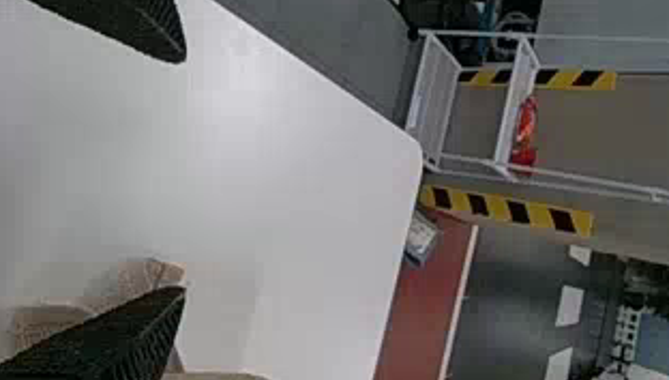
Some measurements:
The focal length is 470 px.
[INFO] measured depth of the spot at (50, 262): 26.2 cm
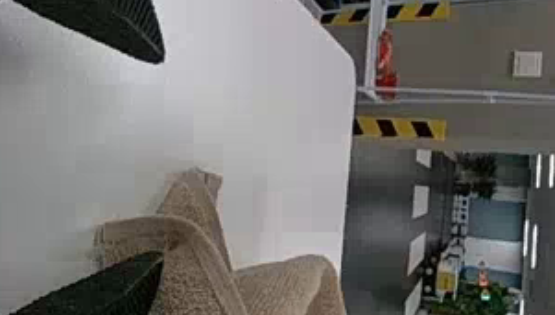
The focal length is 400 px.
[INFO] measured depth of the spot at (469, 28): 195.1 cm
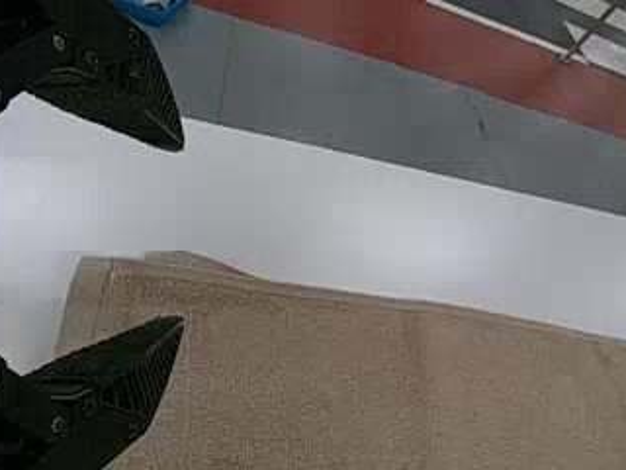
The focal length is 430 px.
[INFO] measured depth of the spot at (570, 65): 292.8 cm
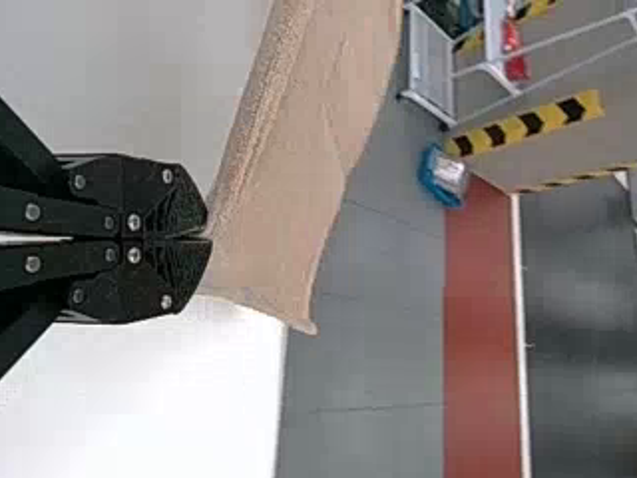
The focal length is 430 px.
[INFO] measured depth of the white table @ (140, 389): 42.7 cm
